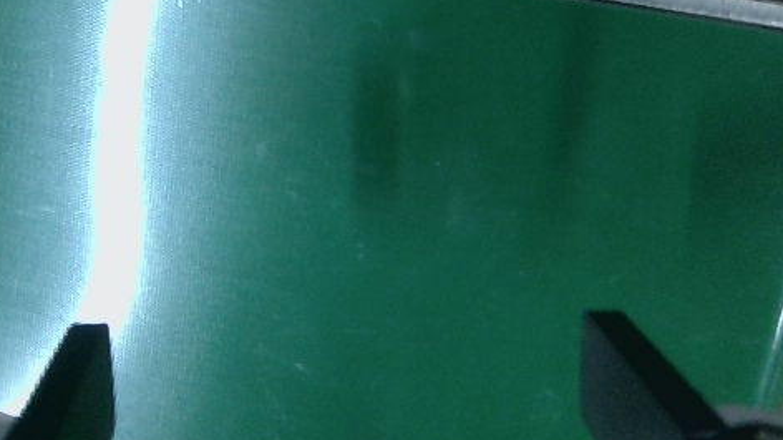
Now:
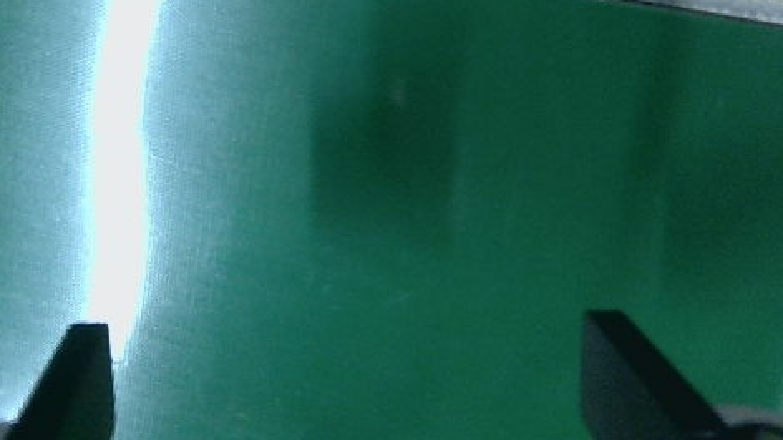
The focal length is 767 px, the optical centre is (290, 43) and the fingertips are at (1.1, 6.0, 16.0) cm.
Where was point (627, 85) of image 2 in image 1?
[615, 80]
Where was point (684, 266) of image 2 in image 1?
[682, 245]
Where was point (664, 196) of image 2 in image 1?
[658, 181]
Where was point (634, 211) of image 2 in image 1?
[630, 196]
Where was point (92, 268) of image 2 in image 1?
[93, 260]
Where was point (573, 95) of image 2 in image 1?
[566, 90]
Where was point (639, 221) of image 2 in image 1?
[636, 205]
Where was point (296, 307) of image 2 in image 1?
[297, 300]
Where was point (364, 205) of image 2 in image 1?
[367, 197]
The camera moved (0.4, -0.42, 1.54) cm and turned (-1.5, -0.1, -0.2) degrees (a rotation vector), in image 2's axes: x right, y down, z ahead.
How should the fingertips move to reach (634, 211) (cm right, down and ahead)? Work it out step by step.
In image 1: (630, 196)
Lens distortion: small
Without the rotation = (630, 196) rotated by (1.5, 0.1, 0.2) degrees = (629, 177)
Shift in y = 177 − 211 = -34 px
Pixels from centre = 177 − 43 = 134 px
Depth = (focal length × move down − pixels from centre × move ahead) / shift = (767 × (-0.42) − 134 × 1.54) / (-34) = (-322.14 − 206.36) / (-34) = -528.5 / (-34) = 15.5 cm
Right of the camera = (x − centre x) × depth / focal length = (634 − 290) × 15.5 / 767 = 7.0 cm
Down from the camera = (y − centre y) × depth / focal length = (211 − 43) × 15.5 / 767 = 3.4 cm
From the fingertips = (right, down, depth) − fingertips = (7.0, 3.4, 15.5) − (1.1, 6.0, 16.0) = (5.9, -2.6, -0.5) cm
If I closed now, would that point be between the fingertips? no
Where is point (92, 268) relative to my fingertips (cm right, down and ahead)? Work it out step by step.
In image 1: (93, 260)
Lens distortion: small
Without the rotation = (93, 260) rotated by (1.5, 0.1, 0.2) degrees = (95, 238)
Shift in y = 238 − 268 = -30 px
Pixels from centre = 238 − 43 = 195 px
Depth = (focal length × move down − pixels from centre × move ahead) / shift = (767 × (-0.42) − 195 × 1.54) / (-30) = (-322.14 − 300.3) / (-30) = -622.44 / (-30) = 20.7 cm
Right of the camera = (x − centre x) × depth / focal length = (92 − 290) × 20.7 / 767 = -5.3 cm
Down from the camera = (y − centre y) × depth / focal length = (268 − 43) × 20.7 / 767 = 6.1 cm
From the fingertips = (right, down, depth) − fingertips = (-5.3, 6.1, 20.7) − (1.1, 6.0, 16.0) = (-6.4, 0.1, 4.7) cm
If I closed now, would that point be between the fingertips? no
